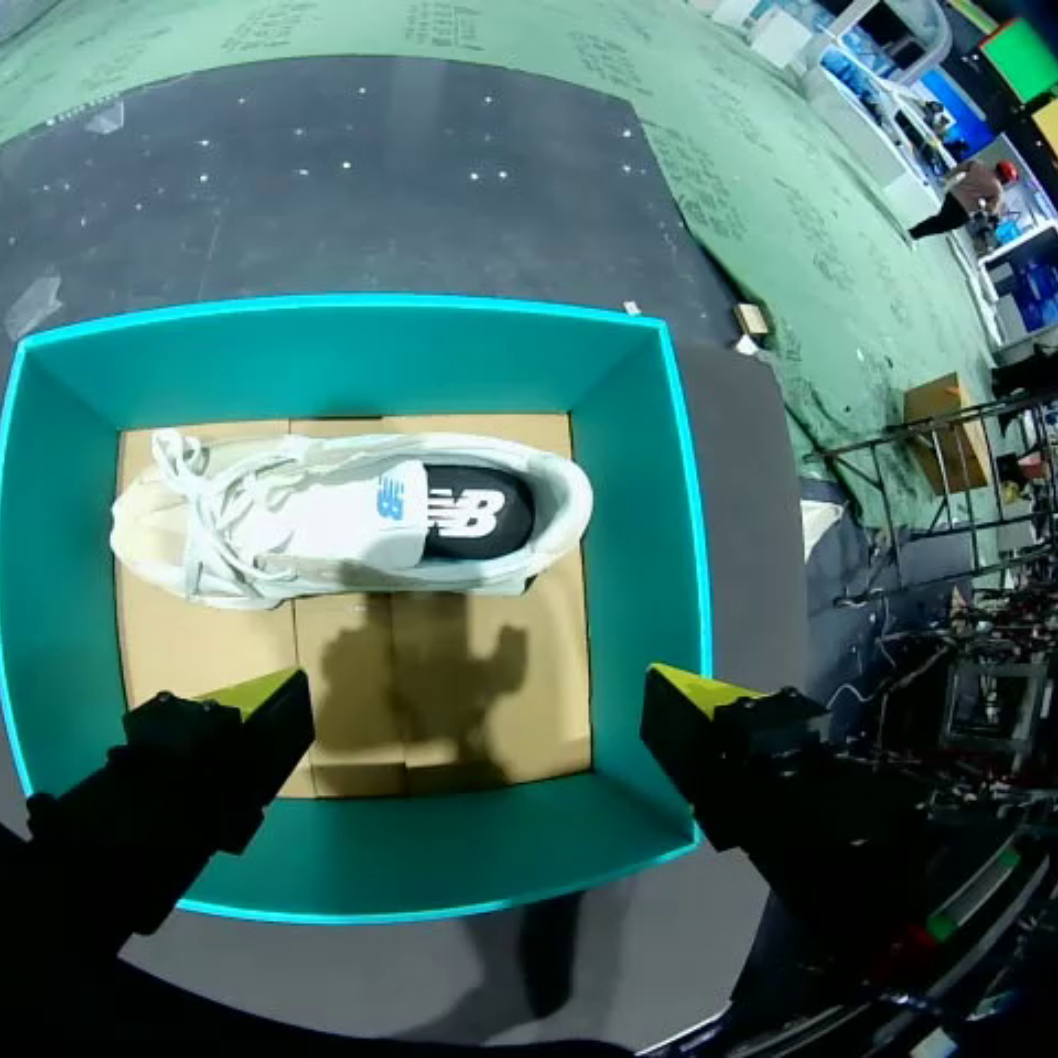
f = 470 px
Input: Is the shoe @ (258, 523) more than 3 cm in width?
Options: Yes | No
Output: Yes
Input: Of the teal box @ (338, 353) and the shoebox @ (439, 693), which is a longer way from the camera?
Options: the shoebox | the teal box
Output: the shoebox
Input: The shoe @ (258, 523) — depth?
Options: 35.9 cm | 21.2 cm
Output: 21.2 cm
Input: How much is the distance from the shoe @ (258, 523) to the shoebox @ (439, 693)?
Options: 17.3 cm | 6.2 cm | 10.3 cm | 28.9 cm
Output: 17.3 cm
